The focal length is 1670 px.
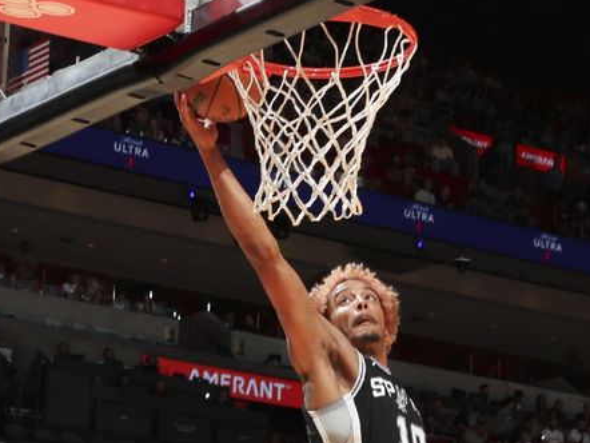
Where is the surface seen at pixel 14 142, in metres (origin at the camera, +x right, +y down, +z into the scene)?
(-0.90, -0.25, 5.36)

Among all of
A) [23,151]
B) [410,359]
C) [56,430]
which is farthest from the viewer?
[410,359]

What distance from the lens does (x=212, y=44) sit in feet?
15.7

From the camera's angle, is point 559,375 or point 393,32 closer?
point 393,32

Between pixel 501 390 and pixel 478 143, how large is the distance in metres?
3.78

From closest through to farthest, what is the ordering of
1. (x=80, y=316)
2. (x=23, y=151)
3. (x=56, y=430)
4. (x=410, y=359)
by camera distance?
(x=23, y=151) < (x=56, y=430) < (x=80, y=316) < (x=410, y=359)

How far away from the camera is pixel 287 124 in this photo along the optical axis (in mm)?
5470

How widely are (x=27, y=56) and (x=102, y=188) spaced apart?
16.9m

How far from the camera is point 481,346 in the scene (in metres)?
27.7

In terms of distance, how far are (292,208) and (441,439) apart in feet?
14.7

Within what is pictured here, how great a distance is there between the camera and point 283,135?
555 cm

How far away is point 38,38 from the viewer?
17.7 feet

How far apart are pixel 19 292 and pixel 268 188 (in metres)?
16.5

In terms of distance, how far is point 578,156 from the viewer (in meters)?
26.5

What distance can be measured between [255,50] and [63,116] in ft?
2.41

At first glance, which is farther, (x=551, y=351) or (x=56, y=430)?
(x=551, y=351)

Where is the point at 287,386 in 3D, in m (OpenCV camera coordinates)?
(-0.10, 2.21, 22.32)

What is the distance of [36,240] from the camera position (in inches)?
940

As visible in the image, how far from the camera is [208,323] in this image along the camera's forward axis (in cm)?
2315

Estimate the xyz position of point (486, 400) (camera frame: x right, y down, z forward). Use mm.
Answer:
(2725, 2553, 23679)

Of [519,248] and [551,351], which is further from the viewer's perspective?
[551,351]

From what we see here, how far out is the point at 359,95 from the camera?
575 centimetres

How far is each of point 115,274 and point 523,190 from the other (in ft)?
20.5
